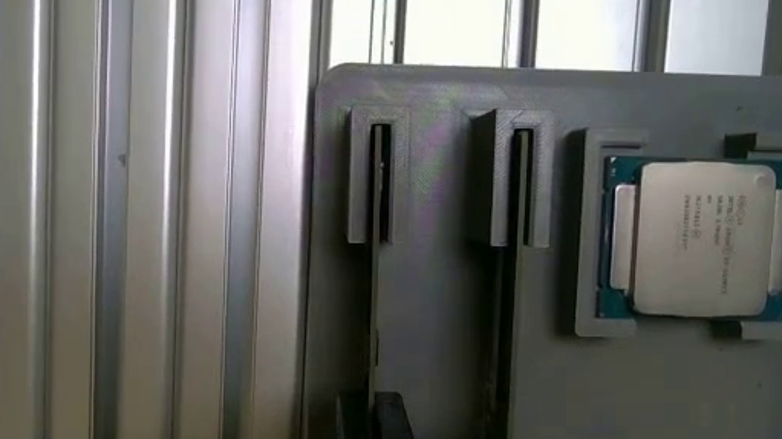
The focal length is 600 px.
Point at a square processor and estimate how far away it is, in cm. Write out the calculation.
Pixel: (694, 230)
Opposite edges: (694, 315), (698, 160)
Size in the image = √((698 - 694)² + (315 - 160)²) = 155 px
Actual size ≈ 4.2 cm
Distance = focal length × actual size / size in the image = 600 × 4.2 / 155 = 16.3 cm
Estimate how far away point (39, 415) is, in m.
0.184
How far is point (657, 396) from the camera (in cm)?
17.8
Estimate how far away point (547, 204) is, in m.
0.150
